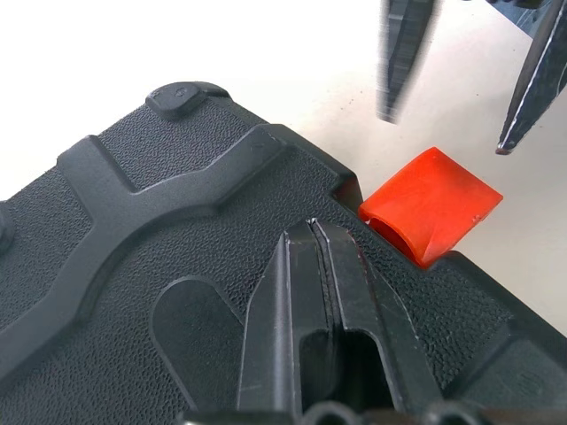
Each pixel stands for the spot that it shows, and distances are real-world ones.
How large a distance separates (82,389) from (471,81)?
22.3 cm

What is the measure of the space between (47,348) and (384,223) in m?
0.108

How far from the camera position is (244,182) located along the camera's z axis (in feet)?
0.407

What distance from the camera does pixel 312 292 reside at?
2.48 inches

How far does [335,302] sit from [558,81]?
88 mm

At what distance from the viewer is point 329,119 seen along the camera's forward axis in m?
0.199

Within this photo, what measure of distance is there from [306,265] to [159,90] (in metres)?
0.129

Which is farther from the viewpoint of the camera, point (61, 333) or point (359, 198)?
point (359, 198)

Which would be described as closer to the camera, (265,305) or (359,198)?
(265,305)

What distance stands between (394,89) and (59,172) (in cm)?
14.1

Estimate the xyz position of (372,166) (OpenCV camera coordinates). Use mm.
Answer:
(46, -24, 177)

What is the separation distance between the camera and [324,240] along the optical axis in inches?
3.15

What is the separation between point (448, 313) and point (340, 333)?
0.155 ft

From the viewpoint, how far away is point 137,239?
0.391 feet

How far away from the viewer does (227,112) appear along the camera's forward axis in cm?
14.8

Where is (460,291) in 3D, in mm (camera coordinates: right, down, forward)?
(48, 21, 94)

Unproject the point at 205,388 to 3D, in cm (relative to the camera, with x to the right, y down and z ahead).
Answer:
(-1.9, 4.3, 8.6)

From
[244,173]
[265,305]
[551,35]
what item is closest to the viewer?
[265,305]

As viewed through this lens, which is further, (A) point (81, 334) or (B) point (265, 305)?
(A) point (81, 334)

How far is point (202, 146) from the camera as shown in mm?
140

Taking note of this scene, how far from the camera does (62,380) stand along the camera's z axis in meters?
0.097

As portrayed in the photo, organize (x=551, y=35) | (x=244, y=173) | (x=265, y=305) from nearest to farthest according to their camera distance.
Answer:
(x=265, y=305), (x=551, y=35), (x=244, y=173)

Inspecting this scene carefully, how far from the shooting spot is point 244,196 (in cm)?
12.2
